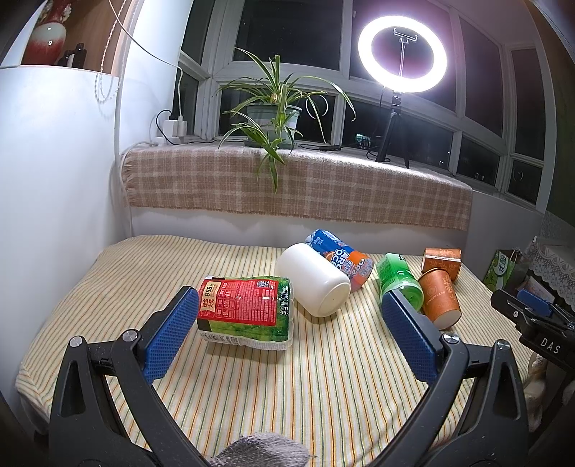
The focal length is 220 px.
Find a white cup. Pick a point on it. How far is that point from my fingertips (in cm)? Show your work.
Where the fingertips would meet: at (287, 285), depth ≈ 13.1 cm
White cup: at (320, 286), depth ≈ 26.5 cm
Ahead = object depth - fingertip depth = 26.5 - 13.1 = 13.4 cm
Right of the fingertips ≈ 4.0 cm
Down from the fingertips ≈ 3.7 cm
Total distance = √(ahead² + right² + down²) = √(13.4² + 4.0² + 3.7²) = 14.5 cm
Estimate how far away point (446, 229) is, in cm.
51.2
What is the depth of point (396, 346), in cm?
24.0
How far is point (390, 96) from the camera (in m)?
1.030
